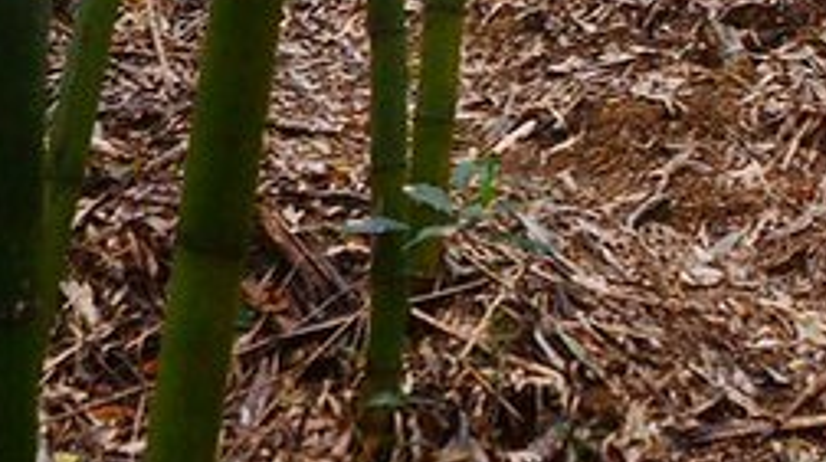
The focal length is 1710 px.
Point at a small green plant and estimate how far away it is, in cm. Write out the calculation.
Position in the image: (460, 211)
Edges: (352, 221), (532, 217)
Size in pixels = sqrt((532 - 352)**2 + (221 - 217)**2) = 180 px
True size ~ 29.0 cm
Distance = focal length * true size / size in pixels = 1710 * 29.0 / 180 = 275.5 cm
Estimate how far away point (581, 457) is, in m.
2.450
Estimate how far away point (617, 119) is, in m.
3.387
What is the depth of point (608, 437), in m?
2.484
